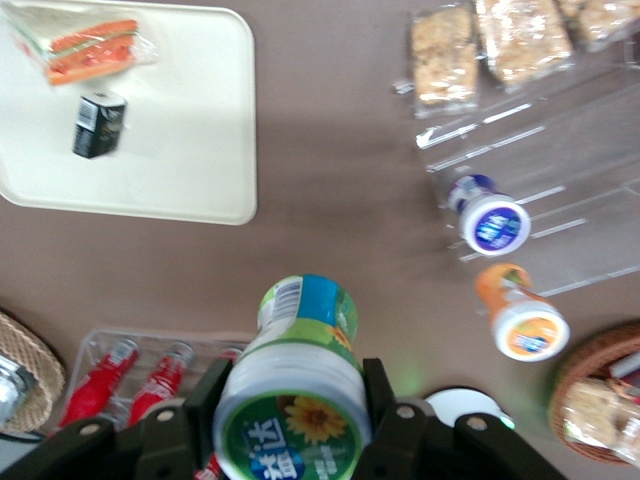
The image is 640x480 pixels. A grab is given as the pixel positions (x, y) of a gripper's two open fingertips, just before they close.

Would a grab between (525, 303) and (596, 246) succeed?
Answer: No

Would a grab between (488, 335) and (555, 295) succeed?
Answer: Yes

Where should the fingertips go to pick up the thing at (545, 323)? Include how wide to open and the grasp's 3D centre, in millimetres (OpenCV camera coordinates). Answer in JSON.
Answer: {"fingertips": [[479, 332], [562, 296]], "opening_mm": 78, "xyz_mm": [177, 68, 348]}

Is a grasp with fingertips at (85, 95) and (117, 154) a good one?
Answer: No

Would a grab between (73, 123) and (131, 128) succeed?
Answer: Yes

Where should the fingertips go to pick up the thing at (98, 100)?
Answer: [[72, 114], [131, 136]]

